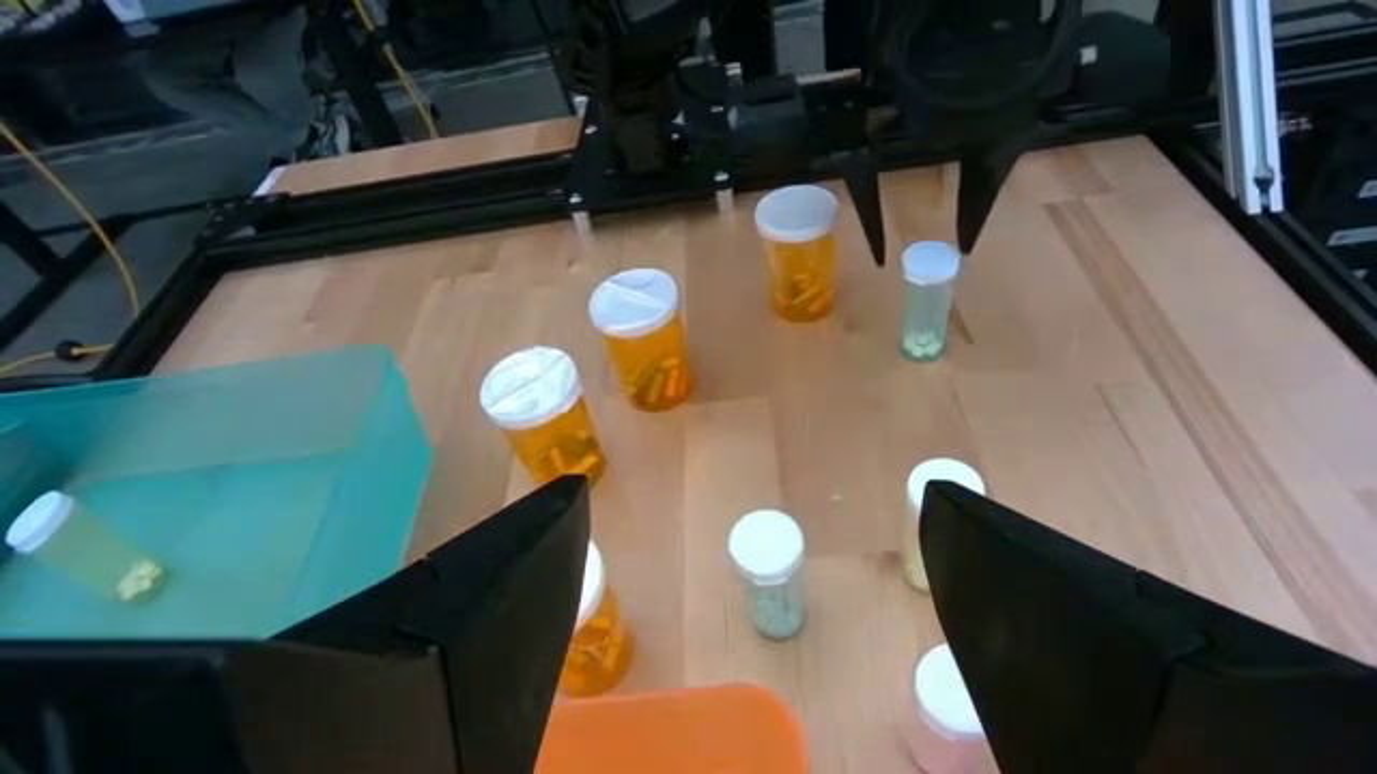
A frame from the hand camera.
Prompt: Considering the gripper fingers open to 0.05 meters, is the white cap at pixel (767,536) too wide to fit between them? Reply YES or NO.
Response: NO

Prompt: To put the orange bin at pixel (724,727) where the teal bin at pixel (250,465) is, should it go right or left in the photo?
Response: left

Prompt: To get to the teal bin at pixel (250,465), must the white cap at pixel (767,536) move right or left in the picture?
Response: left

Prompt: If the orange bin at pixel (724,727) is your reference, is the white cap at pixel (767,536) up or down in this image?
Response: up

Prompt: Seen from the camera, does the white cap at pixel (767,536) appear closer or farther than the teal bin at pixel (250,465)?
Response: closer

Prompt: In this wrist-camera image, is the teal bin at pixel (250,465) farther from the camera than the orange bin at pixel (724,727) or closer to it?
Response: farther

